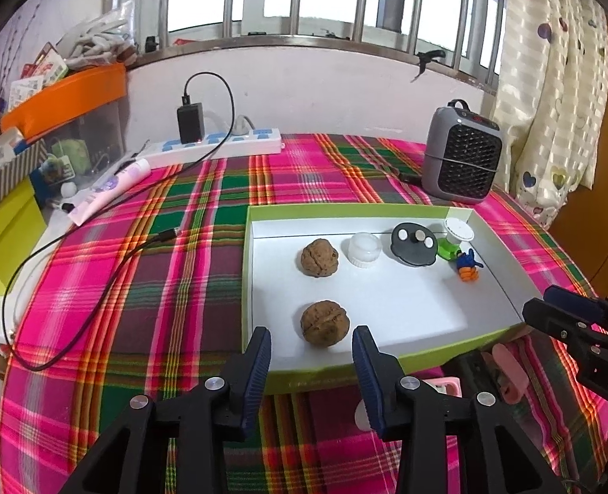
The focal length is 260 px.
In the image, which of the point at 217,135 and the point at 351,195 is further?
the point at 217,135

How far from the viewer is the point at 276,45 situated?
0.416 meters

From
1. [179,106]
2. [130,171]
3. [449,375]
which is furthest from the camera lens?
[179,106]

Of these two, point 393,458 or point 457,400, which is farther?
point 393,458

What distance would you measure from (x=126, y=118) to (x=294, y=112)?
388 millimetres

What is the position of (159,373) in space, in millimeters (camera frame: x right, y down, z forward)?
(-95, 80, 136)

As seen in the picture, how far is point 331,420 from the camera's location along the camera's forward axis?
123 mm

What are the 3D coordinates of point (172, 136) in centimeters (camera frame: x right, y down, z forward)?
(-29.5, -25.4, 49.7)

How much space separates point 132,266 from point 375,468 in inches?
9.74

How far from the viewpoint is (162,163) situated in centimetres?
37.0

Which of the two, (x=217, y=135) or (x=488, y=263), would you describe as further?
(x=217, y=135)

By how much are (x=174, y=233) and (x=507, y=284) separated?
33.0cm

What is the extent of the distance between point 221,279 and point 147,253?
9.0 cm

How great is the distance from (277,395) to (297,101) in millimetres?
550

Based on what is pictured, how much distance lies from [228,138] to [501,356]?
0.455 meters

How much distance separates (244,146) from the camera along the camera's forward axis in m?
0.388

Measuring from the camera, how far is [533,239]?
0.282 m

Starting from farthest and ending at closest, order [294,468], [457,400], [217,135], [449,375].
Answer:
[217,135]
[449,375]
[294,468]
[457,400]

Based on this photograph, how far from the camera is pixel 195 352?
0.492ft

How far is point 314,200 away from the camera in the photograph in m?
0.292

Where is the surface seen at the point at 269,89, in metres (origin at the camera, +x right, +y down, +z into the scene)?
(-0.074, -0.337, 0.478)

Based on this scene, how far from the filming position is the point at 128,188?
1.017ft

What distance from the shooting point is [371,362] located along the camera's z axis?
0.275ft
